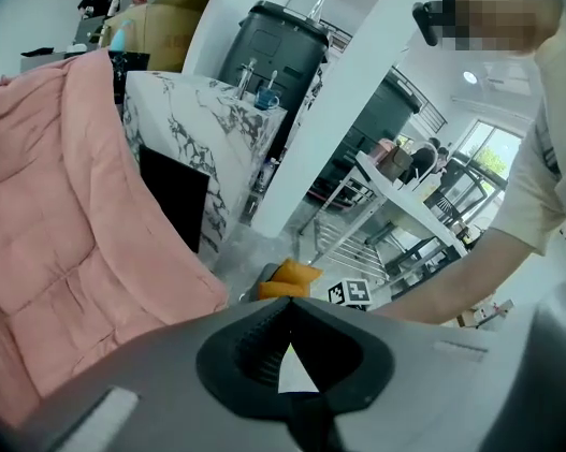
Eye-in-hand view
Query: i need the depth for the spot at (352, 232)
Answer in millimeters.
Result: 770
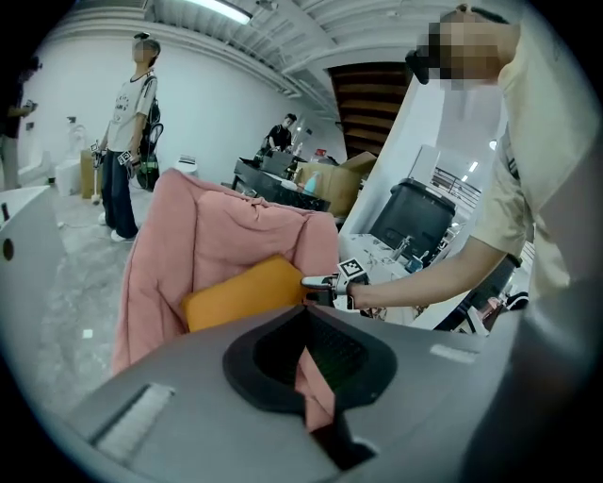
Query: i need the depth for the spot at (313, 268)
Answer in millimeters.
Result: 505
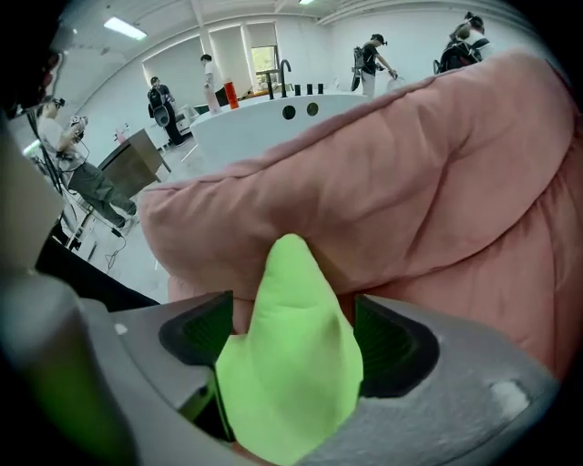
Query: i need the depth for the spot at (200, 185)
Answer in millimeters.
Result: 131
